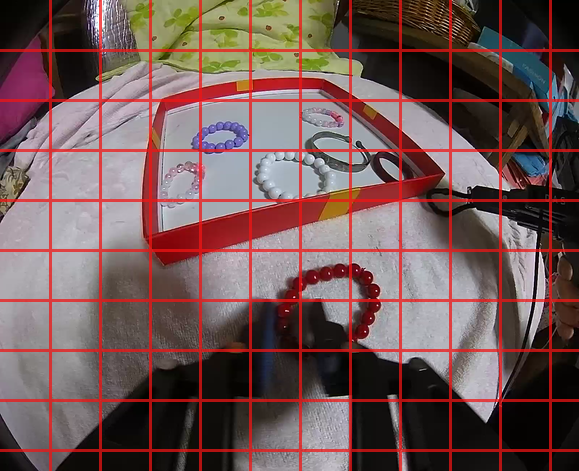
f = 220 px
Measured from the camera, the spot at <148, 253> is 13.5 cm away.
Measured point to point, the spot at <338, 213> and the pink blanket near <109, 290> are 17.6 cm apart.
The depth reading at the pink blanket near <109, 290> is 11.5 cm.
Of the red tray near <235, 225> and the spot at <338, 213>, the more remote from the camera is the spot at <338, 213>.
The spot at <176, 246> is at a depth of 11.9 cm.
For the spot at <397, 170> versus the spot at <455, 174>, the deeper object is the spot at <455, 174>.
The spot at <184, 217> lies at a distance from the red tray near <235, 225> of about 5.0 cm.
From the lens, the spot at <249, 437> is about 8.5 cm away.
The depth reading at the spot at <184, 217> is 14.8 cm.
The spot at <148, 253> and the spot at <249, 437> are 13.4 cm apart.
